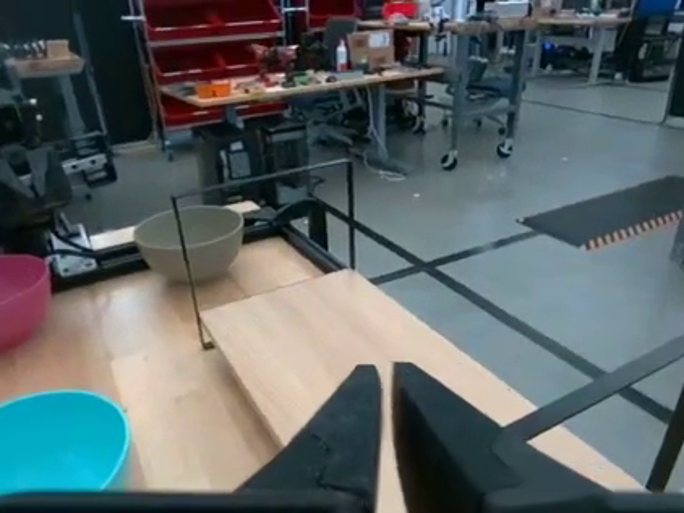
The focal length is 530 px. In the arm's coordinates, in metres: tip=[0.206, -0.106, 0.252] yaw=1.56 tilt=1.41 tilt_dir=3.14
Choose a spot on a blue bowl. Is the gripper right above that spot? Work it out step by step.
Blue bowl: pixel (46, 444)
Spot straight below the gripper: below the image
Gap right in the image ≈ -0.249 m
Gap up in the image ≈ 0.214 m
Image right, in the arm's axes = (cos(yaw), sin(yaw)) = (cos(1.56), sin(1.56)) = (0.011, 1.000)
Image up, in the arm's axes = (-sin(yaw), cos(yaw)) = (-1.000, 0.011)
Move = gap right · image right + gap up · image up = -0.249 · (0.011, 1.000) + 0.214 · (-1.000, 0.011) = (-0.217, -0.247) m
Target = tip + move = (0.206, -0.106) + (-0.217, -0.247) = (-0.011, -0.353) m
Length of the move = √((-0.217)² + (-0.247)²) = 0.329 m
Lined up (within 0.02 m)? 0.329 ≥ 0.02, so no
